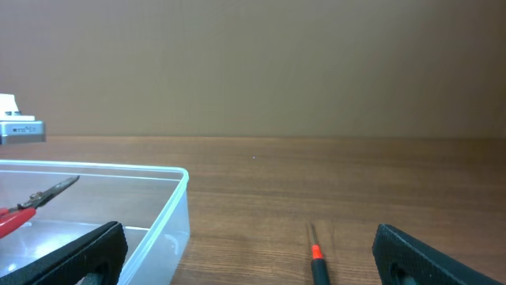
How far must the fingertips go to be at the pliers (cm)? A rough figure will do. 31 centimetres
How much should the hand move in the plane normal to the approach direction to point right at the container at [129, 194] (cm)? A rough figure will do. 16 centimetres left, then 13 centimetres down
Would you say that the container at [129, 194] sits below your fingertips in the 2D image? no
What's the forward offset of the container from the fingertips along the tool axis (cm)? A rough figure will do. 21 centimetres
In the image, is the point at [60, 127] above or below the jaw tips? above
